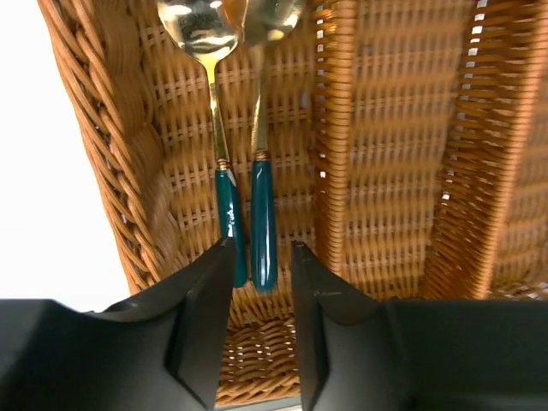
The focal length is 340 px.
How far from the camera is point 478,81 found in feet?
0.575

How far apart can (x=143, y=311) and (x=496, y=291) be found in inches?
11.03

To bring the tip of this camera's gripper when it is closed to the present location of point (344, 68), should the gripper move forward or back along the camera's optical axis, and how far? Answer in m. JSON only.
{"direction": "back", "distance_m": 0.018}

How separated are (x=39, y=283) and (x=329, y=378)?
9.15 inches

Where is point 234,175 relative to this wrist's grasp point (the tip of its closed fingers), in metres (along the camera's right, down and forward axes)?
(-0.017, -0.035, 0.044)

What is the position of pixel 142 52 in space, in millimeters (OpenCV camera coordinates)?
(-63, -75, 160)

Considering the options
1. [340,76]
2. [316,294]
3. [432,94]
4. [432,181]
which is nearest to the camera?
[316,294]

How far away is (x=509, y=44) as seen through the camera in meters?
0.154

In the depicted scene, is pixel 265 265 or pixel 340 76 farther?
pixel 265 265

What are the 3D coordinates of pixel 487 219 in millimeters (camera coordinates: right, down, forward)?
(114, 6, 178)

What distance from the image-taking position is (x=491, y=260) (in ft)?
0.596

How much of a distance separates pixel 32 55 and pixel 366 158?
186 millimetres

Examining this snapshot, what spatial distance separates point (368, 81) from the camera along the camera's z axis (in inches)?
7.26

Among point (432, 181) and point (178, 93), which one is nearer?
point (178, 93)

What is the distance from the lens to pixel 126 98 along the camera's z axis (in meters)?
0.140

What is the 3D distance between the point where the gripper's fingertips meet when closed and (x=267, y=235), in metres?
0.054

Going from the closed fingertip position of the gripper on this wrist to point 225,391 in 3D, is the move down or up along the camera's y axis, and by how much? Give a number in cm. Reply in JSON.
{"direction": "down", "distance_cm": 9.5}

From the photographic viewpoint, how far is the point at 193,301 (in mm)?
82

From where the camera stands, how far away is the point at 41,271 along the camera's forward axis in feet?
0.716

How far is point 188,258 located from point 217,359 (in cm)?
10.4

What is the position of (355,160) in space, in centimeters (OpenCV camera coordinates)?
(5.0, -2.9, 20.5)

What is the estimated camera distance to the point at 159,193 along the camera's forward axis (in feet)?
0.573

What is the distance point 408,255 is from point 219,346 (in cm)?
16.8

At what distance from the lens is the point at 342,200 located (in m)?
0.156

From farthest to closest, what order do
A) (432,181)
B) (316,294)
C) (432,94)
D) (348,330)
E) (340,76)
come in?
(432,181) > (432,94) > (340,76) > (316,294) > (348,330)

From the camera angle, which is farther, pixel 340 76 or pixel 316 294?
pixel 340 76
